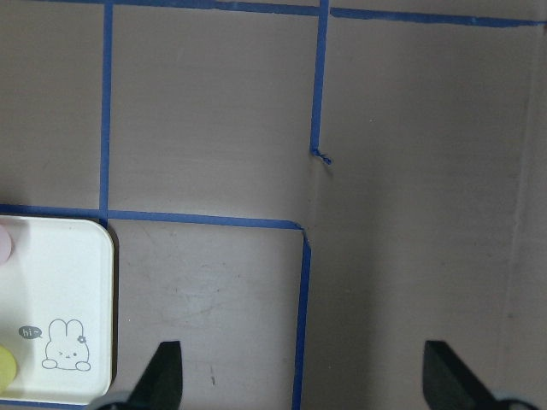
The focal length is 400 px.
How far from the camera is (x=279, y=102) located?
450 mm

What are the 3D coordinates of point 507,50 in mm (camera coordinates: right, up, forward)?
(259, 175, 442)

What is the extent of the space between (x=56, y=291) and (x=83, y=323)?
4.9 centimetres

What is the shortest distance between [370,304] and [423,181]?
0.16 meters

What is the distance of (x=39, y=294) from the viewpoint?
18.56 inches

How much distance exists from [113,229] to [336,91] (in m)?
0.30

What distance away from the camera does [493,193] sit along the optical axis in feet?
1.50

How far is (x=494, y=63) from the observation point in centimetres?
44.4

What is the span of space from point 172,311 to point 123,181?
0.16m

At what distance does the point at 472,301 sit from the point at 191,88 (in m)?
0.41

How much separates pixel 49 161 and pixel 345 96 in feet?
1.15

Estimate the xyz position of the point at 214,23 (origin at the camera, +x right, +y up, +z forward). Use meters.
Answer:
(-0.069, 0.205, 0.443)

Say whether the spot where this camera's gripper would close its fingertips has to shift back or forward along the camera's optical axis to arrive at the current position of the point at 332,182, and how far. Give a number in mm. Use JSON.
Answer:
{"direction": "forward", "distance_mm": 297}

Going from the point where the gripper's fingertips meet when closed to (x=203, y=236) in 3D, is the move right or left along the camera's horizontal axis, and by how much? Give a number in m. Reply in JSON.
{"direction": "left", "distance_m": 0.097}

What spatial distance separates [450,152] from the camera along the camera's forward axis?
0.45 meters

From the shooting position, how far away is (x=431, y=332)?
471 millimetres

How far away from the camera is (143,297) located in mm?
472

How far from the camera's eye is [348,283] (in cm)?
46.7

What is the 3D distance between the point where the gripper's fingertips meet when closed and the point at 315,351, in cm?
33.7

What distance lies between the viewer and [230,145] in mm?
455

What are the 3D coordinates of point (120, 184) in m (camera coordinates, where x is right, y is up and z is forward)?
(-0.181, 0.025, 0.461)

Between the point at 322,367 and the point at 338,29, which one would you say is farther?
the point at 322,367

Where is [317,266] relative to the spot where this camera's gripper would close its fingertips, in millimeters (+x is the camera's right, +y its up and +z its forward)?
(37, -14, 306)
